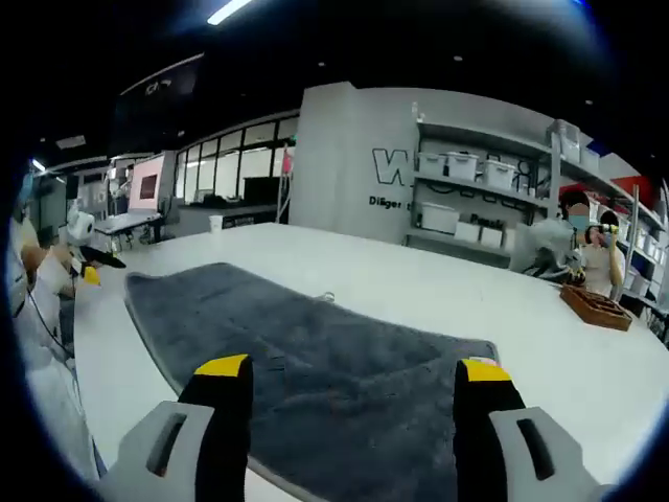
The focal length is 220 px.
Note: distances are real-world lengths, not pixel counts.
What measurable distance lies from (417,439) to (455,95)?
3181 mm

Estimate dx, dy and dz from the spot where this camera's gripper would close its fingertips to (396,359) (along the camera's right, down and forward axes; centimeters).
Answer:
(5.8, 8.3, 15.8)

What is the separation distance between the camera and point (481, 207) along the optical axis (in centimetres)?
222.8

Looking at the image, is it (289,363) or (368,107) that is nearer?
(289,363)

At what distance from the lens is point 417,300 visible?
1.642ft

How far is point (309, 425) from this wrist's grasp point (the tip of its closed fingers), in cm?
12.6

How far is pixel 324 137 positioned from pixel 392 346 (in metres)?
2.967

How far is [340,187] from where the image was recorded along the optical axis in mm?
2845

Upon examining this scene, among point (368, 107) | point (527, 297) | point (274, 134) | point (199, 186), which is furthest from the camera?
point (199, 186)

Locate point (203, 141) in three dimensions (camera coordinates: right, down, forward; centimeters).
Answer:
(-391.6, -324.5, 440.6)

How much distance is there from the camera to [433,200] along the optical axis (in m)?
2.450

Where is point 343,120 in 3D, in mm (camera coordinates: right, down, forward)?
(-55, -1856, 2504)

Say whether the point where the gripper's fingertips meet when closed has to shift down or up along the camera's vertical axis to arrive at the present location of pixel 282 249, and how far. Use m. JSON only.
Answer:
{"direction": "up", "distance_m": 0.099}

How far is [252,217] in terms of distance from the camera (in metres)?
2.658

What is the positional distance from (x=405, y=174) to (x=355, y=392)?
2.682 m

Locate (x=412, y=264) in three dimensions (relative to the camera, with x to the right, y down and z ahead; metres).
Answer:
(0.237, 0.011, 0.787)

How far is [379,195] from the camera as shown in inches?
106.15

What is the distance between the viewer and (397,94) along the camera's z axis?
7.377 ft

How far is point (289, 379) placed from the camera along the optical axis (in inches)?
9.08

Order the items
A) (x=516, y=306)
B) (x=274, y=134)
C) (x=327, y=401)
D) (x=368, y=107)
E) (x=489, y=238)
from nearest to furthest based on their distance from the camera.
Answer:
(x=327, y=401), (x=516, y=306), (x=489, y=238), (x=368, y=107), (x=274, y=134)

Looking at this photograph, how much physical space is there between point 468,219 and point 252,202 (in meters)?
2.958

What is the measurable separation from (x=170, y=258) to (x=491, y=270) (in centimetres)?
125.7

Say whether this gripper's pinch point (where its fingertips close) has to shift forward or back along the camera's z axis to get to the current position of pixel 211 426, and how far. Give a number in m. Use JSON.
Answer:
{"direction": "back", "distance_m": 0.068}

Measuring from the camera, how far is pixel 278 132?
3.535 meters

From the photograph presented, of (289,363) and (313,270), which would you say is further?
(313,270)

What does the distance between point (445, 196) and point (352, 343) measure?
2.529 meters
